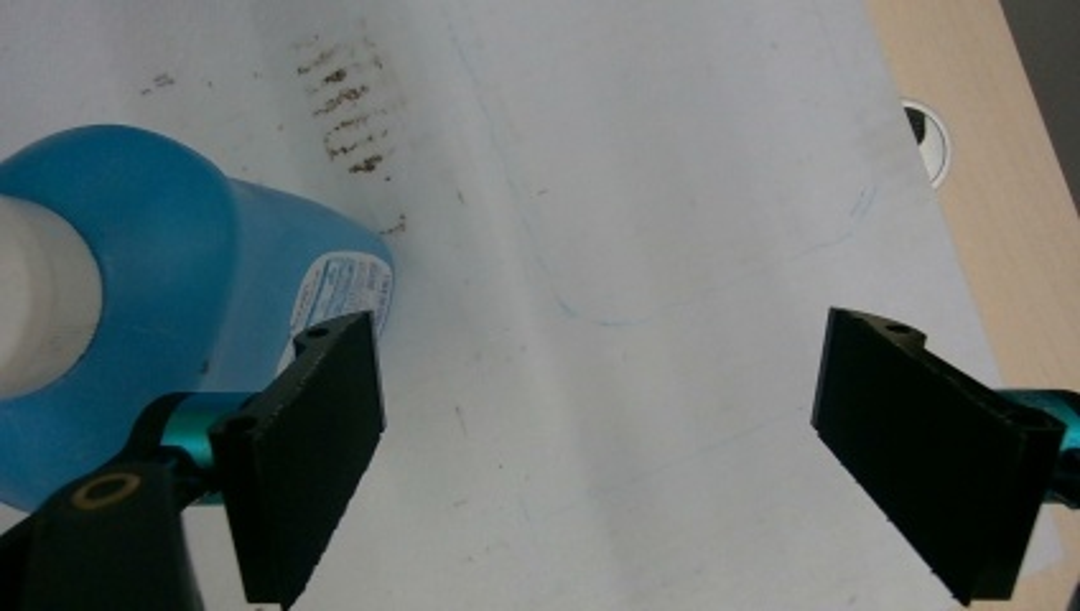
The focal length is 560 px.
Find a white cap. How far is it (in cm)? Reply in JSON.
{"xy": [49, 278], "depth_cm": 8.3}
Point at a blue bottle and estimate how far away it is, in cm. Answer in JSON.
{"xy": [230, 260], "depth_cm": 11.3}
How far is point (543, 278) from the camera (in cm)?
27.3
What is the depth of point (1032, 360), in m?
0.306
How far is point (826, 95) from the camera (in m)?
0.283
